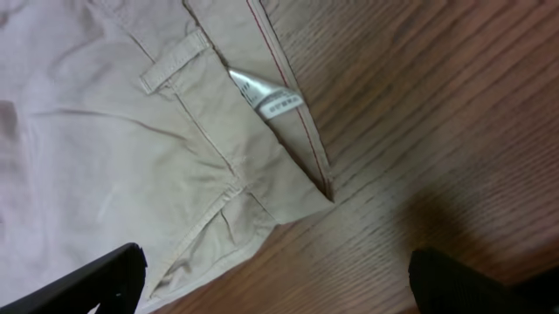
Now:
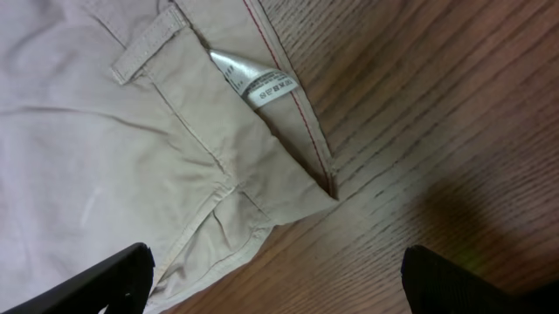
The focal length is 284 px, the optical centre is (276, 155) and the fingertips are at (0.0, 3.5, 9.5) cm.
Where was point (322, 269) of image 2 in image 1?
[317, 267]
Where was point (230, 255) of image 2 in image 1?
[233, 251]
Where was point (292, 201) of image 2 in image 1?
[294, 202]
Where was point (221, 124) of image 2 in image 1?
[235, 132]
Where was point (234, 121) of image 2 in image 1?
[246, 130]
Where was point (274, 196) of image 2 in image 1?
[278, 197]
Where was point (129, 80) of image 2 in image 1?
[155, 90]
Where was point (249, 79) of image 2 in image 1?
[262, 95]
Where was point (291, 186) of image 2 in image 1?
[294, 188]
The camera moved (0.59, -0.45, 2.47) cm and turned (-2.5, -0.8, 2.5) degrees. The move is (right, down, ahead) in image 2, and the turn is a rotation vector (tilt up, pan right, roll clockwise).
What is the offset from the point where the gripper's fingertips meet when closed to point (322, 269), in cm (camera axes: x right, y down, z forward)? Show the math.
Match in image 1: (317, 267)
Lens distortion: small
Without the rotation = (317, 267) rotated by (2.5, 0.8, -2.5) degrees = (325, 251)
Parallax in y = 251 - 269 = -18 px
Pixels from centre = 251 - 155 = 96 px
Depth = (focal length * move down - pixels from centre * move ahead) / parallax = (284 * (-0.45) - 96 * 2.47) / (-18) = (-127.8 - 237.12) / (-18) = -364.92 / (-18) = 20.3 cm
Right of the camera = (x - centre x) * depth / focal length = (322 - 276) * 20.3 / 284 = 3.3 cm
Down from the camera = (y - centre y) * depth / focal length = (269 - 155) * 20.3 / 284 = 8.1 cm
Offset = (right, down, depth) - fingertips = (3.3, 8.1, 20.3) - (0.0, 3.5, 9.5) = (3.3, 4.6, 10.8) cm
Between the fingers? no
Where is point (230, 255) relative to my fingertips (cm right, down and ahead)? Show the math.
Match in image 1: (233, 251)
Lens distortion: small
Without the rotation = (233, 251) rotated by (2.5, 0.8, -2.5) degrees = (241, 239)
Parallax in y = 239 - 255 = -16 px
Pixels from centre = 239 - 155 = 84 px
Depth = (focal length * move down - pixels from centre * move ahead) / parallax = (284 * (-0.45) - 84 * 2.47) / (-16) = (-127.8 - 207.48) / (-16) = -335.28 / (-16) = 21.0 cm
Right of the camera = (x - centre x) * depth / focal length = (230 - 276) * 21.0 / 284 = -3.4 cm
Down from the camera = (y - centre y) * depth / focal length = (255 - 155) * 21.0 / 284 = 7.4 cm
Offset = (right, down, depth) - fingertips = (-3.4, 7.4, 21.0) - (0.0, 3.5, 9.5) = (-3.4, 3.9, 11.5) cm
Between the fingers? no
